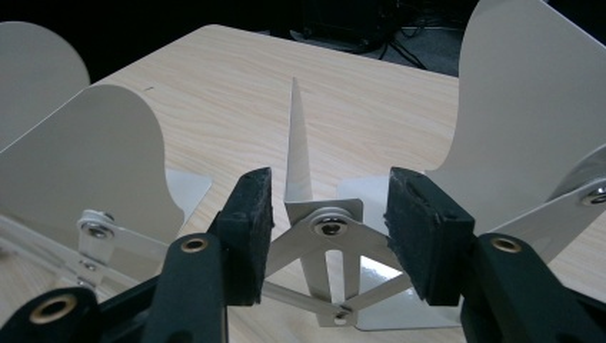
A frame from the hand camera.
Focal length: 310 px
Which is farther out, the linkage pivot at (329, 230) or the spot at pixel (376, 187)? the spot at pixel (376, 187)
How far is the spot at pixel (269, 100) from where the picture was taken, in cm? 41.2 centimeters
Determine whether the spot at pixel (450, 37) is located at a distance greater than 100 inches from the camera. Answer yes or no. no
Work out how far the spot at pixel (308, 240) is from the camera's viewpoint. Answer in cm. 9.4 centimeters
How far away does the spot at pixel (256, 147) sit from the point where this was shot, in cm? 35.1 centimeters
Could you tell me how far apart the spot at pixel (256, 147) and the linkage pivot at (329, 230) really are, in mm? 270 millimeters
